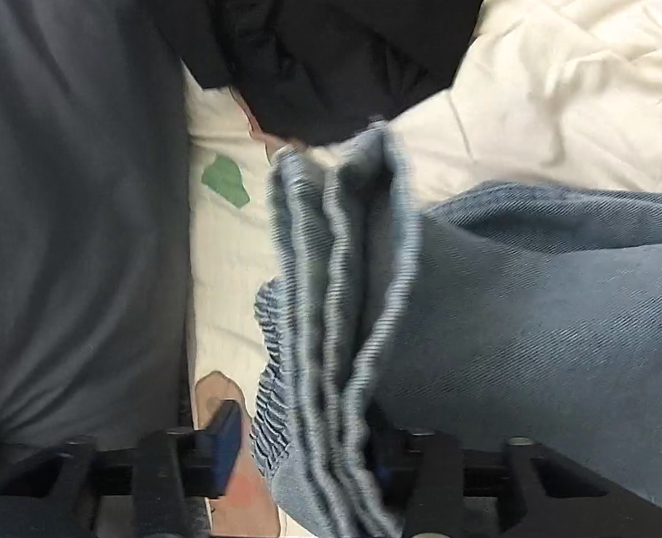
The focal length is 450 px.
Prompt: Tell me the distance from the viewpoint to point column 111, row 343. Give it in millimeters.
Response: 349 millimeters or so.

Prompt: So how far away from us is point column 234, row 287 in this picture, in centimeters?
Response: 37.0 centimeters, roughly.

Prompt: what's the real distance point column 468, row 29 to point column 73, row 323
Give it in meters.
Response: Just about 0.353 meters.

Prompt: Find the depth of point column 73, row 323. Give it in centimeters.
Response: Roughly 32.9 centimeters.

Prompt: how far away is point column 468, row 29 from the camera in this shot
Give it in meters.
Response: I'd estimate 0.239 meters.

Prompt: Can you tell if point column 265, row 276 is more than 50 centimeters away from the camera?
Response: No.

